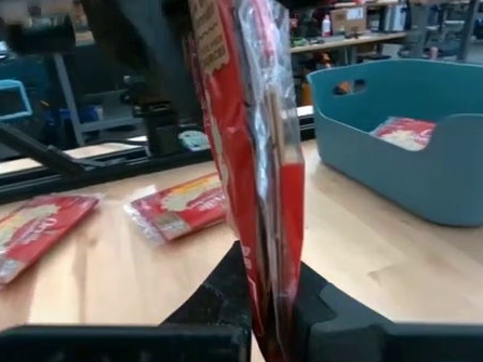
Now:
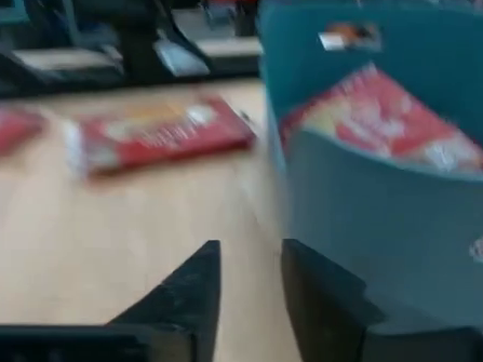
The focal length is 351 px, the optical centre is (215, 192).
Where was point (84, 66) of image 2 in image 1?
[120, 153]
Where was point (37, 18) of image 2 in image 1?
[42, 115]
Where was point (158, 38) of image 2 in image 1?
[178, 122]
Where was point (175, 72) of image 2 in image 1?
[196, 149]
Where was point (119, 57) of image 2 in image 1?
[150, 143]
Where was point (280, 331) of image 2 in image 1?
hidden
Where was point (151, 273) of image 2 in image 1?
hidden
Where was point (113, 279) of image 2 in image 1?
hidden
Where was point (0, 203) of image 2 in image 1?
[83, 272]
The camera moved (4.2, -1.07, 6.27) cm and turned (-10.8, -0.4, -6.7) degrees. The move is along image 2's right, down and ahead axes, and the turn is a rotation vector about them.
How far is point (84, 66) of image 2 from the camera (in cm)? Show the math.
Same point in image 1: (120, 153)
Lens distortion: small
Corrected for the turn = (120, 153) rotated by (10.8, 0.4, 6.7) degrees = (128, 73)
Disparity in x = 128 - 84 = 44 px
Pixels from centre = 128 - 215 = -87 px
Depth = (focal length * move right - pixels from centre * move ahead) / disparity = (351 * 4.2 - (-87) * 6.27) / 44 = (1474.2 - (-545.49)) / 44 = 2019.69 / 44 = 45.9 cm
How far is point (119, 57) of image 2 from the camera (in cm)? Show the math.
Same point in image 1: (150, 143)
Lens distortion: small
Corrected for the turn = (150, 143) rotated by (10.8, 0.4, 6.7) degrees = (160, 65)
Disparity in x = 160 - 119 = 41 px
Pixels from centre = 160 - 215 = -55 px
Depth = (focal length * move right - pixels from centre * move ahead) / disparity = (351 * 4.2 - (-55) * 6.27) / 41 = (1474.2 - (-344.85)) / 41 = 1819.05 / 41 = 44.4 cm
